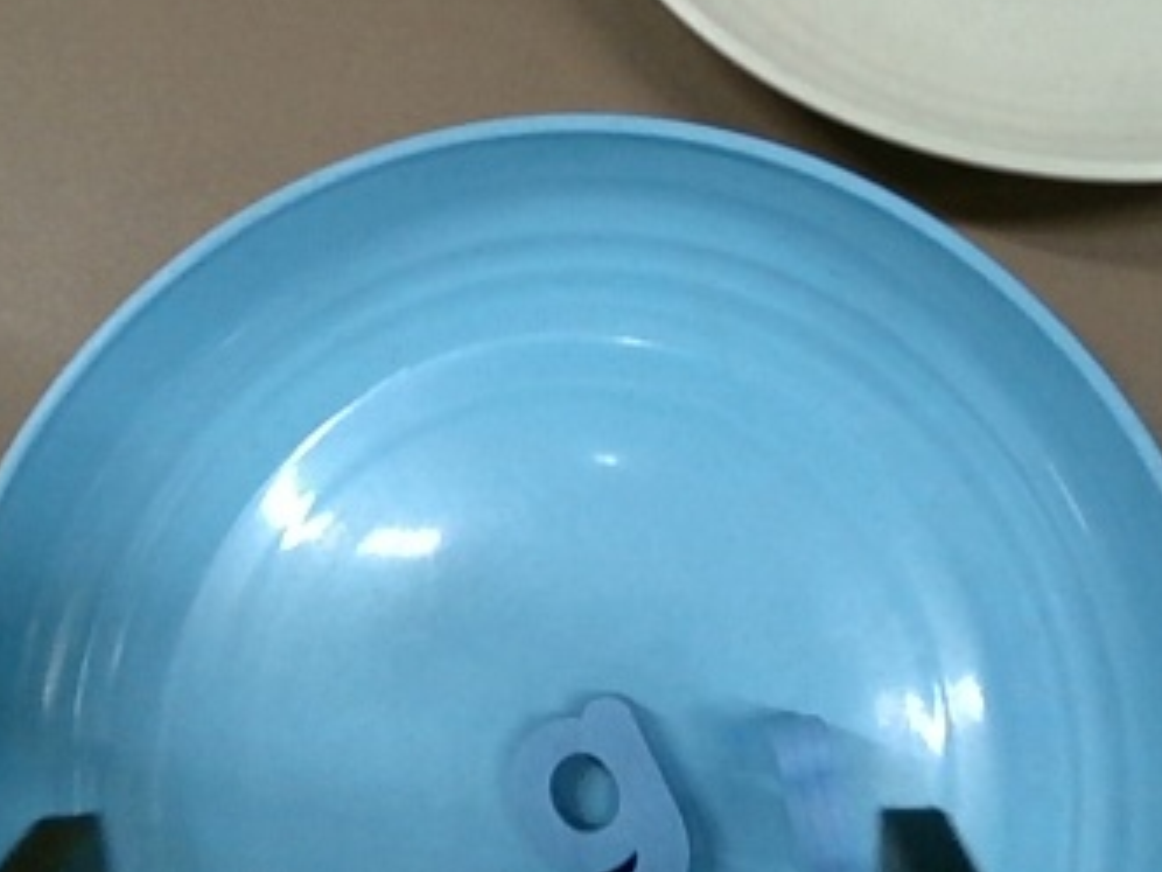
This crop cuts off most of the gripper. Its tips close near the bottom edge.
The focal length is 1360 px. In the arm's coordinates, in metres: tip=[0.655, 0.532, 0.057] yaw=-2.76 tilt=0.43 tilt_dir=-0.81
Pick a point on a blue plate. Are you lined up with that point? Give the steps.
Blue plate: pixel (526, 421)
Going straight down, the gripper lands at: (562, 811)
Error right in the image ≈ -0.006 m
Error up in the image ≈ 0.062 m
Image right, in the arm's axes = (cos(yaw), sin(yaw)) = (cos(-2.76), sin(-2.76)) = (-0.928, -0.372)
Image up, in the arm's axes = (-sin(yaw), cos(yaw)) = (0.372, -0.928)
Move = error right × image right + error up × image up = -0.006 × (-0.928, -0.372) + 0.062 × (0.372, -0.928) = (0.029, -0.055) m
Target = tip + move = (0.655, 0.532) + (0.029, -0.055) = (0.684, 0.477) m
Length of the move = √(0.029² + (-0.055)²) = 0.062 m
Lined up (within 0.02 m)? 0.062 ≥ 0.02, so no
